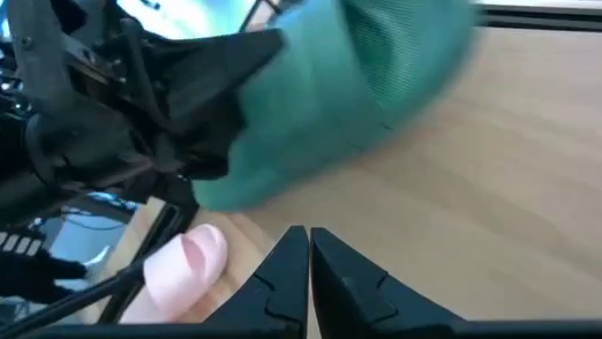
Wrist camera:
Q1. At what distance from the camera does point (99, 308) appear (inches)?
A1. Around 26.1 inches.

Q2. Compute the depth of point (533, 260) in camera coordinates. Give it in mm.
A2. Around 311 millimetres.

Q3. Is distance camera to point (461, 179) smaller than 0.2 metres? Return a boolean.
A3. False

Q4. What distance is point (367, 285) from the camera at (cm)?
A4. Around 7.1 centimetres.

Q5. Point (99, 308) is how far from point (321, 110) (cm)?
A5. Around 64.8 centimetres.

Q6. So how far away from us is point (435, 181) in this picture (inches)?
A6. Around 15.3 inches.

